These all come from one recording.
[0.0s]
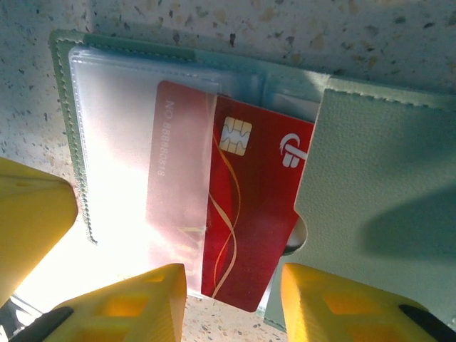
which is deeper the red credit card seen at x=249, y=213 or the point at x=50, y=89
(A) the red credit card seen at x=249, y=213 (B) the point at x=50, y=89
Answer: (B) the point at x=50, y=89
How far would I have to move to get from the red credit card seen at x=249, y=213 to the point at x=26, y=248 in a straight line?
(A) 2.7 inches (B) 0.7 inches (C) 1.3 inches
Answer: (A) 2.7 inches
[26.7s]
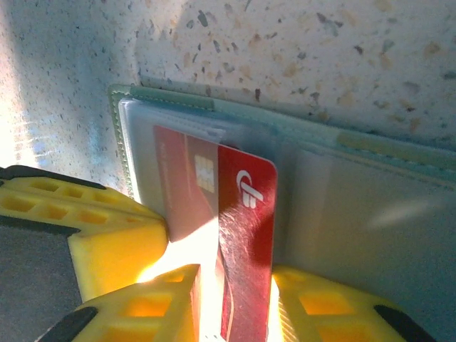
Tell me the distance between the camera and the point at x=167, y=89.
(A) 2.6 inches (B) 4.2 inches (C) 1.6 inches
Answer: (B) 4.2 inches
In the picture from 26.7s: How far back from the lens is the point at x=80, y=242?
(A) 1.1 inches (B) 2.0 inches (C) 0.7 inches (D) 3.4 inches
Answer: (D) 3.4 inches
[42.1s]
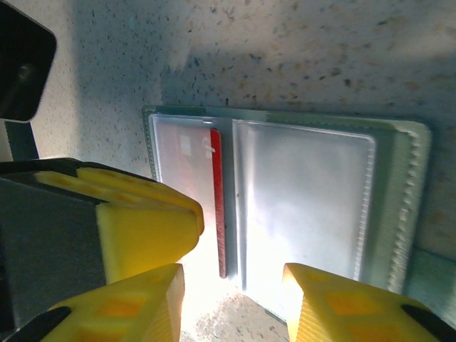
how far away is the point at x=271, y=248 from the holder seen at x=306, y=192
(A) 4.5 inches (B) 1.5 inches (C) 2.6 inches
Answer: (B) 1.5 inches
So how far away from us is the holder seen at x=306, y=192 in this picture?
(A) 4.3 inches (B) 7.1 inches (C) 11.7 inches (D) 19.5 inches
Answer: (A) 4.3 inches
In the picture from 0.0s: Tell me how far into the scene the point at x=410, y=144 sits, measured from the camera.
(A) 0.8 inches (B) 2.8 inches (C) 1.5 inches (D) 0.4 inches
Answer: (B) 2.8 inches
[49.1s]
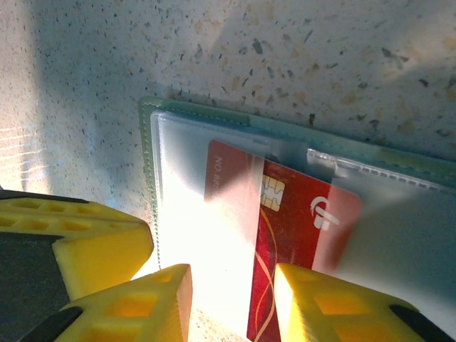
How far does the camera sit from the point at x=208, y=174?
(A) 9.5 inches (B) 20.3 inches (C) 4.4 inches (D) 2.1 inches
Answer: (C) 4.4 inches
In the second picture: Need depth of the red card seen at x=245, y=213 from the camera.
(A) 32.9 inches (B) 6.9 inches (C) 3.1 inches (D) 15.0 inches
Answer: (C) 3.1 inches
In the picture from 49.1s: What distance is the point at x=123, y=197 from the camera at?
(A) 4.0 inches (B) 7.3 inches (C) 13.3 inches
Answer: (B) 7.3 inches
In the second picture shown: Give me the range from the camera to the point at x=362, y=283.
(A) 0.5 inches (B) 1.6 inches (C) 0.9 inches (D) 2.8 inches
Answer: (D) 2.8 inches
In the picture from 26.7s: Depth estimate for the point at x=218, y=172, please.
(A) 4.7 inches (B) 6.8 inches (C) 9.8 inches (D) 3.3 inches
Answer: (D) 3.3 inches
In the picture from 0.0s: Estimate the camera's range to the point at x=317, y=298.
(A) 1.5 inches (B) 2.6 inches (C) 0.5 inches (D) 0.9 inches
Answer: (B) 2.6 inches
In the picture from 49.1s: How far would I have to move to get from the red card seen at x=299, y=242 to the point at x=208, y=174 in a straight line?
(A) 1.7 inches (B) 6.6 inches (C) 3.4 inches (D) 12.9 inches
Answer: (A) 1.7 inches
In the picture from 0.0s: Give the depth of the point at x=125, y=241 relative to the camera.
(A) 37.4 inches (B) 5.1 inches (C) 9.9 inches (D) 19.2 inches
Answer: (B) 5.1 inches
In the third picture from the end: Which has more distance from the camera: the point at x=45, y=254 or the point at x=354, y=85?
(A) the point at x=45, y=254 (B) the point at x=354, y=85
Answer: (A) the point at x=45, y=254
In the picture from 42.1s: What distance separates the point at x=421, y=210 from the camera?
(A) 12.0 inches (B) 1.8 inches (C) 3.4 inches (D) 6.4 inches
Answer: (C) 3.4 inches
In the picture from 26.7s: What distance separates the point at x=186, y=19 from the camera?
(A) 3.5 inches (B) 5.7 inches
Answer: (A) 3.5 inches
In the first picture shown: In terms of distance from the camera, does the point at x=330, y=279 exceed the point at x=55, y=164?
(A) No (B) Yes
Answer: (A) No
